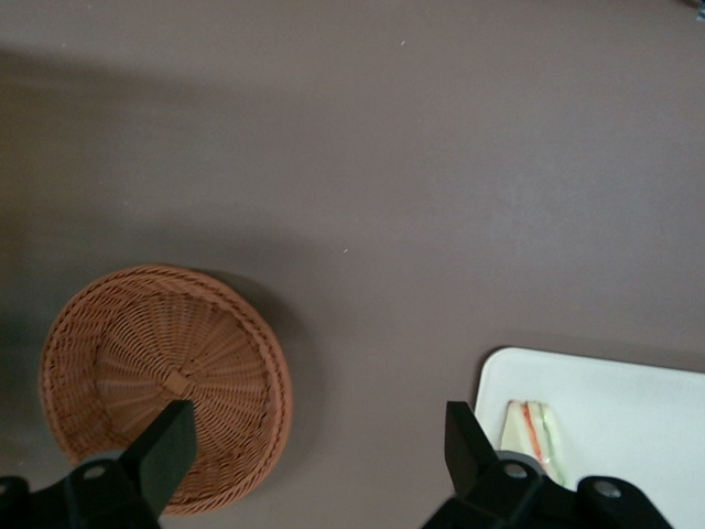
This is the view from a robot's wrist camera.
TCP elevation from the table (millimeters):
335
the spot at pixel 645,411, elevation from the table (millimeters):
0
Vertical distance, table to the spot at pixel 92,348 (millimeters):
17
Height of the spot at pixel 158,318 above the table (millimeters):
16
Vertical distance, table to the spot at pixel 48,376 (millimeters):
52
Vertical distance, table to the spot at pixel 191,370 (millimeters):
17
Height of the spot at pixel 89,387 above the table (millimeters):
19
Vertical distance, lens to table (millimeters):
489
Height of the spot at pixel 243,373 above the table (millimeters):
17
